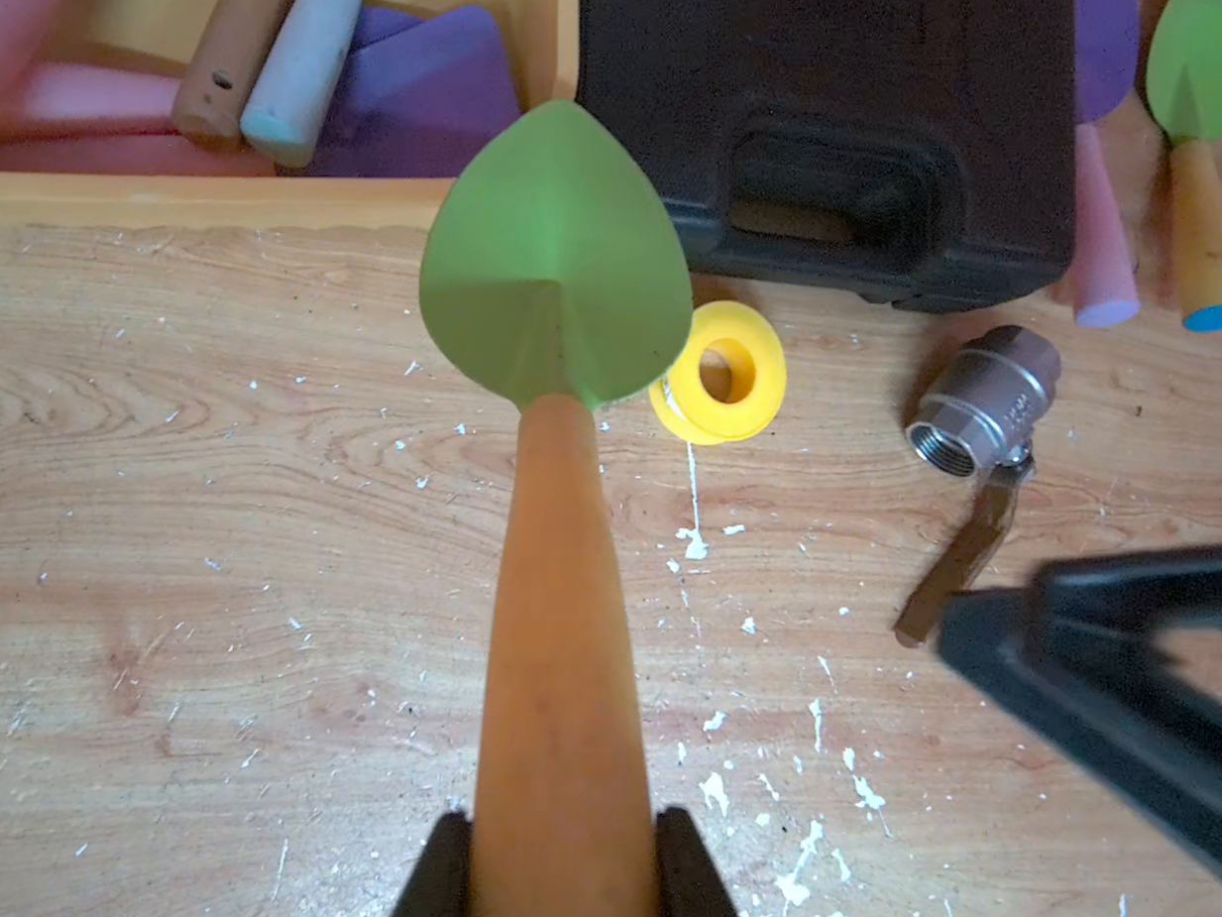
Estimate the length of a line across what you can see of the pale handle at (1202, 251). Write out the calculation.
True size ≈ 10.8 cm
Edges: (1180, 143), (1218, 330)
Size in pixels = sqrt((1218 - 1180)^2 + (330 - 143)^2) = 191 px
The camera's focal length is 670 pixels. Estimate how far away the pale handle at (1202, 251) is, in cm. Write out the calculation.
Distance from the camera = focal length * true size / size in pixels = 670 * 10.8 / 191 = 37.9 cm
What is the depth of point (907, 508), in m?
0.335
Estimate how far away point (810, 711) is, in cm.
32.1
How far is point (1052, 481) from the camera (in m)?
0.353
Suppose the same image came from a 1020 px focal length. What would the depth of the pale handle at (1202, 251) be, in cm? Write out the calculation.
Distance from the camera = focal length * true size / size in pixels = 1020 * 10.8 / 191 = 57.7 cm
